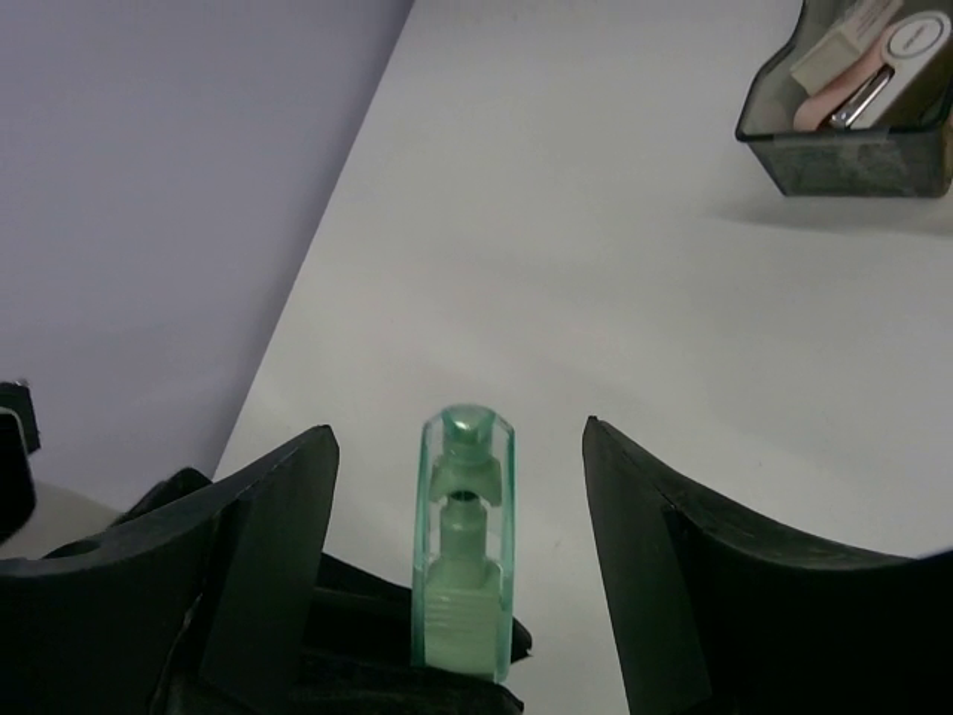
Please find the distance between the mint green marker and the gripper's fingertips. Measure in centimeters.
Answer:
1.2cm
